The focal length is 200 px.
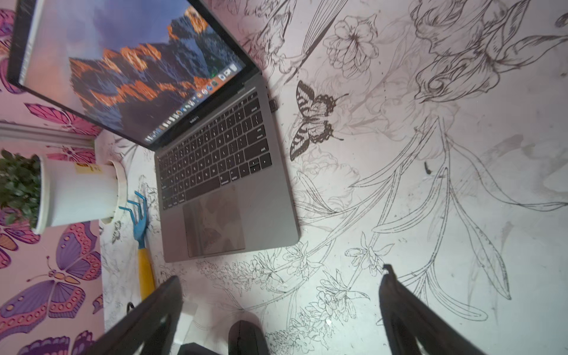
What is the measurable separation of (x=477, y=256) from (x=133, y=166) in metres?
0.63

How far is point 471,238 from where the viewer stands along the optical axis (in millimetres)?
154

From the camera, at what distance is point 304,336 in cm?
22.9

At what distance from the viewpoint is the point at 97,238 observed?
0.67 meters

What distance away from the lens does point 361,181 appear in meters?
0.20

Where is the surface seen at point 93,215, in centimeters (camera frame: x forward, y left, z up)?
(49.2, 45.7, -9.6)

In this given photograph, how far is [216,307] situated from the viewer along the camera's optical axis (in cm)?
31.4

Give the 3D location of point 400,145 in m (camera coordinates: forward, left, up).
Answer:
(0.183, -0.111, 0.025)

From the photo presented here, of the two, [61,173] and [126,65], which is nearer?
[126,65]

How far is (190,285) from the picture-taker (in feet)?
1.15

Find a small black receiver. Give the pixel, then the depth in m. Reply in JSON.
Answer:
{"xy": [272, 103], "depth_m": 0.263}

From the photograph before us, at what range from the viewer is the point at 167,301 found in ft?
0.28

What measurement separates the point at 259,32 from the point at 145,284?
19.09 inches

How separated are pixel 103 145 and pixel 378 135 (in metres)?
0.79

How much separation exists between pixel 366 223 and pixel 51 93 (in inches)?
18.30

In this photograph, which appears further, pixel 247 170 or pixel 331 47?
pixel 247 170

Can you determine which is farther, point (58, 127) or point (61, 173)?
point (58, 127)

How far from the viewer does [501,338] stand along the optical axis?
144mm
